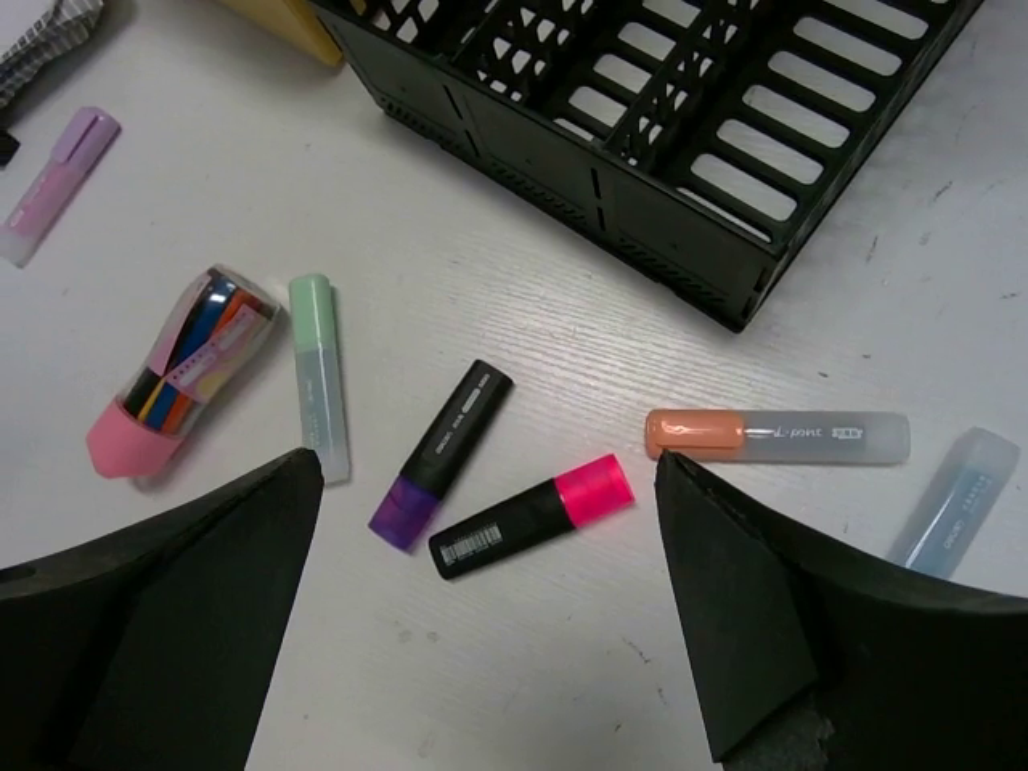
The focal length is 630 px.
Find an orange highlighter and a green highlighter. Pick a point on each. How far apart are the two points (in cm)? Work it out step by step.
Orange highlighter: pixel (775, 436), depth ≈ 29.2 cm
Green highlighter: pixel (318, 375), depth ≈ 34.5 cm
Gap in the image plane ≈ 23.1 cm
Depth gap = 34.5 - 29.2 = 5.3 cm
Distance = sqrt(gap in the image plane^2 + depth gap^2) = sqrt(23.1^2 + 5.3^2) = 23.7 cm
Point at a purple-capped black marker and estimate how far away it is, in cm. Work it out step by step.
Location: (442, 455)
Opposite edges: (387, 542), (494, 367)
Size in the image = sqrt((494 - 387)^2 + (542 - 367)^2) = 205 px
Actual size ≈ 10.5 cm
Depth = focal length * actual size / size in the image = 630 * 10.5 / 205 = 32.3 cm
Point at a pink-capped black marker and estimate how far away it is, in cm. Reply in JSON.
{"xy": [530, 518], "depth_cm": 30.7}
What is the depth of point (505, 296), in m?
0.346
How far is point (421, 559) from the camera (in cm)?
33.0
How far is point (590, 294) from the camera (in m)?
0.336
